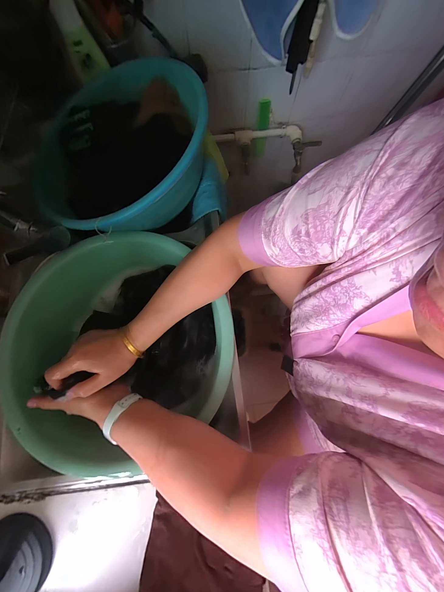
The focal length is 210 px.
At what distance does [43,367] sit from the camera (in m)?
0.412

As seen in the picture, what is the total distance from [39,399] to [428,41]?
121.1 cm

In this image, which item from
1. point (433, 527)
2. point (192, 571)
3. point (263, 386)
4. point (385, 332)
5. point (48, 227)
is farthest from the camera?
point (263, 386)

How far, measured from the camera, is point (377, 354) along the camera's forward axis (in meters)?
0.217

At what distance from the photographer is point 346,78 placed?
583 mm

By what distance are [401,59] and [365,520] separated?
100.8 cm

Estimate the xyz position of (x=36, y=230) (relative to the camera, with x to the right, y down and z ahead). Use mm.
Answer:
(-312, -110, 347)

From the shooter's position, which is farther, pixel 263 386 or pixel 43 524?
pixel 263 386

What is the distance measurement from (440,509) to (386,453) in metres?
0.054

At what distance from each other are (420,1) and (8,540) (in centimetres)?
128.7

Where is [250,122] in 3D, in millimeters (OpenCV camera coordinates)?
(117, -719, 854)

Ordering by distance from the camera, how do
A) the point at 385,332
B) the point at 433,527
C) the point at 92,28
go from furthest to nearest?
the point at 92,28, the point at 385,332, the point at 433,527

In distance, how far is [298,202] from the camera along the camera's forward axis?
0.226 m

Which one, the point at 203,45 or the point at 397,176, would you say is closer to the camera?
the point at 397,176

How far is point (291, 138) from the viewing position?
68.8cm

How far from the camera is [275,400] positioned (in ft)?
3.505

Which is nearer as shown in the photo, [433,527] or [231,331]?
[433,527]

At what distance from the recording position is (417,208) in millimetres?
157

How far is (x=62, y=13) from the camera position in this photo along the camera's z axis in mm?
342

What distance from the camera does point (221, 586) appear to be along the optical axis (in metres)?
0.277

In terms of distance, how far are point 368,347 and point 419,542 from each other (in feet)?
0.486

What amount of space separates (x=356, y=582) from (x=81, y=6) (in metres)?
0.804

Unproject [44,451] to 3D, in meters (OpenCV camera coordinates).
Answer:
(-0.268, 0.236, 0.312)
